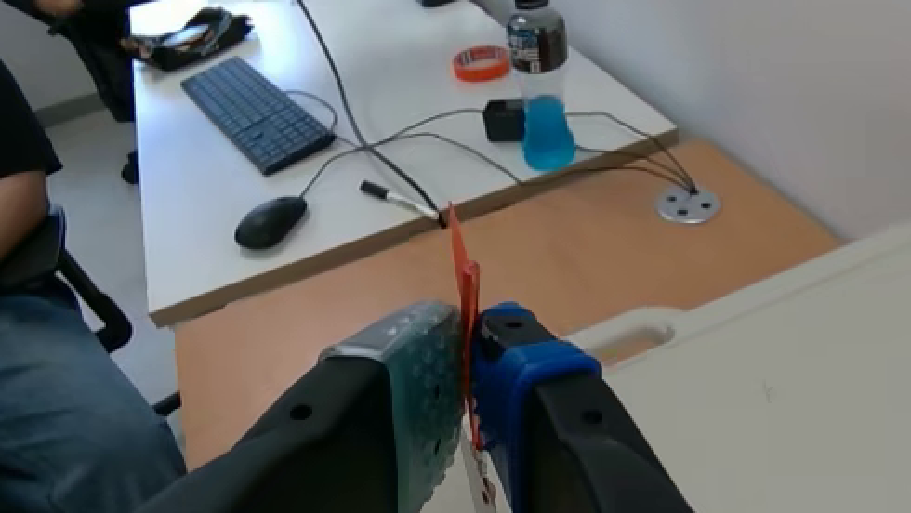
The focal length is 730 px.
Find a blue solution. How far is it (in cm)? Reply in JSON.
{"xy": [551, 147], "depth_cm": 93.1}
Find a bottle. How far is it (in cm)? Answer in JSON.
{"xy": [538, 39], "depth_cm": 81.5}
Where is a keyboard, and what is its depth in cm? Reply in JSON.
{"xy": [274, 132], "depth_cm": 106.2}
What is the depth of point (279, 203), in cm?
90.6
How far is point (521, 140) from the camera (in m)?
0.978
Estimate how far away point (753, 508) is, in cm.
33.3
